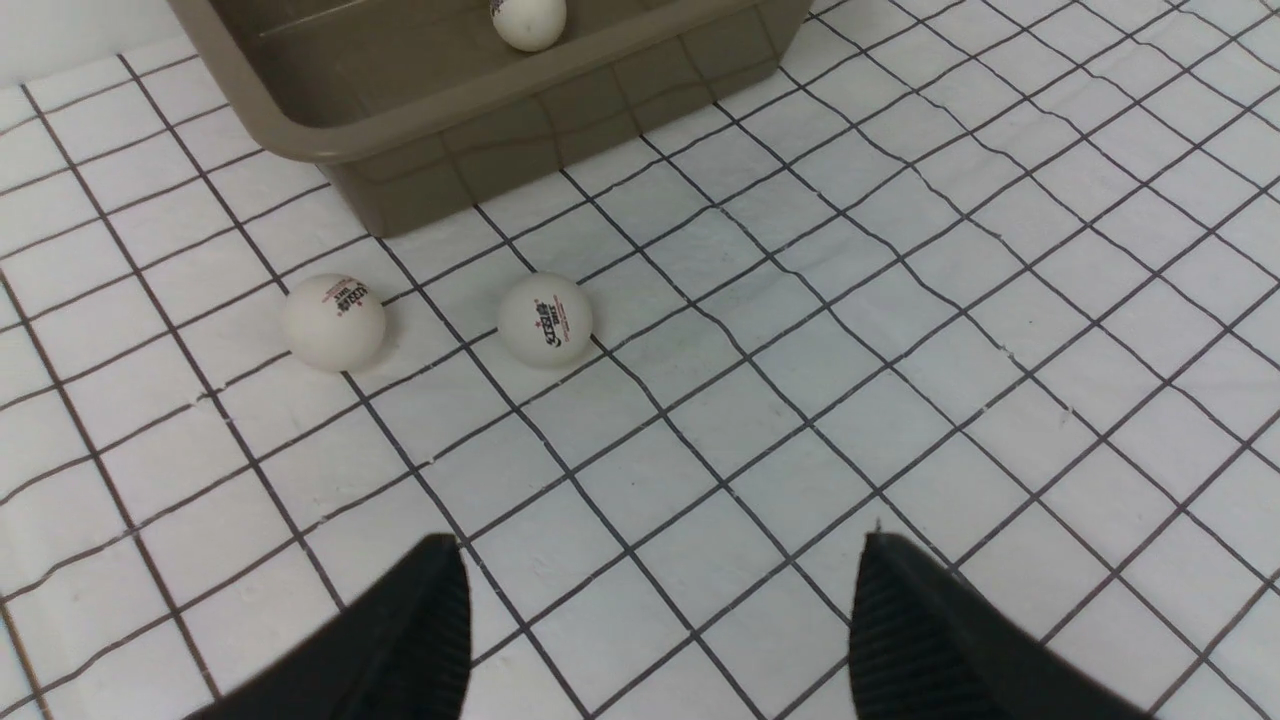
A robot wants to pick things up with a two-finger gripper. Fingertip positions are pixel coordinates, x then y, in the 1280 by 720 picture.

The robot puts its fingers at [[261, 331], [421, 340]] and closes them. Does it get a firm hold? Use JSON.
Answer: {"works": true}

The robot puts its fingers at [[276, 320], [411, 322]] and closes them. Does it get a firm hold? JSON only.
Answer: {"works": true}

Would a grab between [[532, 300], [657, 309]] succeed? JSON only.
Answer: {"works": false, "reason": "finger_hits_object"}

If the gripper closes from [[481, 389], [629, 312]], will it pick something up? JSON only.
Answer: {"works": true}

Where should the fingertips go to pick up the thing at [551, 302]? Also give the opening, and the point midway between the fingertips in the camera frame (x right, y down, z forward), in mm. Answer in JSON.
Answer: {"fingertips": [[475, 340], [615, 335]], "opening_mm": 60, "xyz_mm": [-42, -15, 388]}

